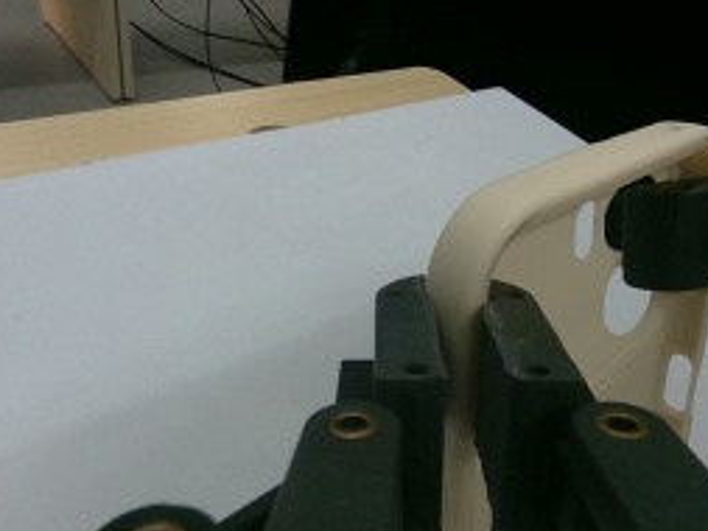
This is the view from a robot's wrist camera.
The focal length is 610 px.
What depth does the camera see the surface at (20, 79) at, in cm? 172
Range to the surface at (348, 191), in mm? 422
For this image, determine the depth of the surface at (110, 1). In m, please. 1.56
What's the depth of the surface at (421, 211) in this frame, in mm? 419
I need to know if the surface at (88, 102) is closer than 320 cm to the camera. Yes.
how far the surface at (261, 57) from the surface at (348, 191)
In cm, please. 176
